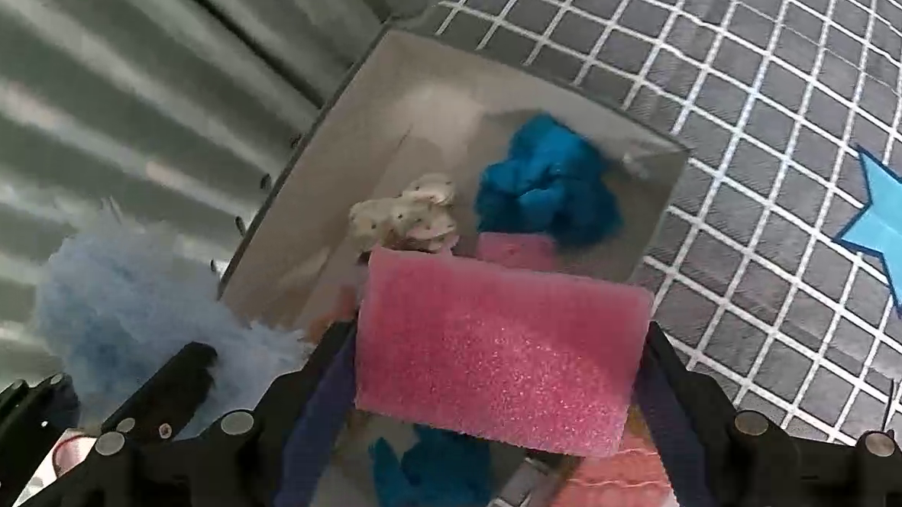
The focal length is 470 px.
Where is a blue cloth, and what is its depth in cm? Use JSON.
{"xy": [547, 185], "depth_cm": 28.4}
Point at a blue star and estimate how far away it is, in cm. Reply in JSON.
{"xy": [898, 227], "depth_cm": 26.0}
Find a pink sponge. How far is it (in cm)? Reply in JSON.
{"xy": [501, 356], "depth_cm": 10.2}
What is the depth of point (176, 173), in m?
0.735
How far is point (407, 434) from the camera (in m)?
0.293
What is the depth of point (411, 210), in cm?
28.4
